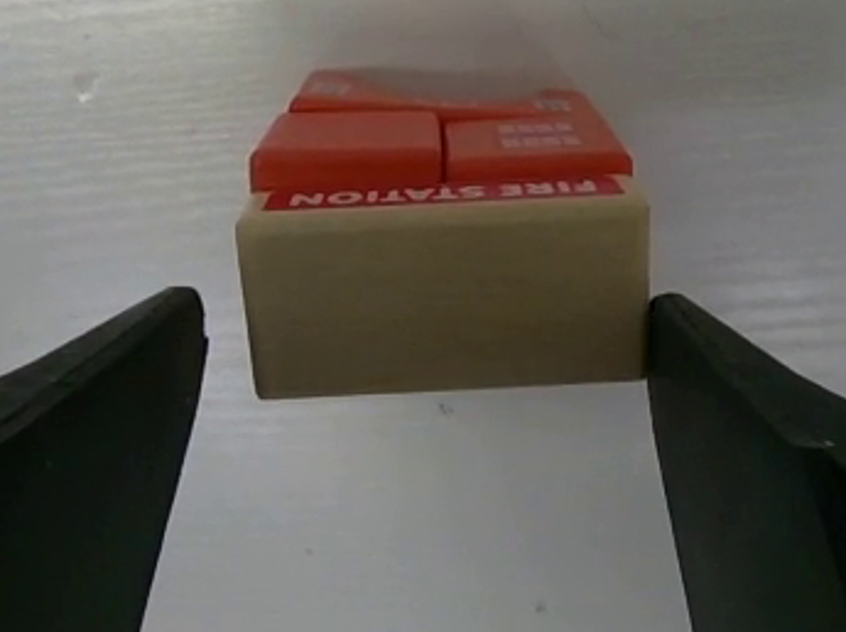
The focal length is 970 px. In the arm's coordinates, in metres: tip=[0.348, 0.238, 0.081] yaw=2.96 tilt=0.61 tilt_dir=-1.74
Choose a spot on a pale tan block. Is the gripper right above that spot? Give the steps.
Pale tan block: pixel (440, 290)
Going straight down, the gripper lands at: (420, 314)
Offset right in the picture ≈ 0.004 m
Offset up in the picture ≈ 0.008 m
Picture right, in the arm's axes = (cos(yaw), sin(yaw)) = (cos(2.96), sin(2.96)) = (-0.984, 0.181)
Picture up, in the arm's axes = (-sin(yaw), cos(yaw)) = (-0.181, -0.984)
Move = offset right × picture right + offset up × picture up = 0.004 × (-0.984, 0.181) + 0.008 × (-0.181, -0.984) = (-0.005, -0.007) m
New position = tip + move = (0.348, 0.238) + (-0.005, -0.007) = (0.343, 0.231) m
Length of the move = √((-0.005)² + (-0.007)²) = 0.009 m
Lined up (within 0.02 m)? 0.009 < 0.02, so yes
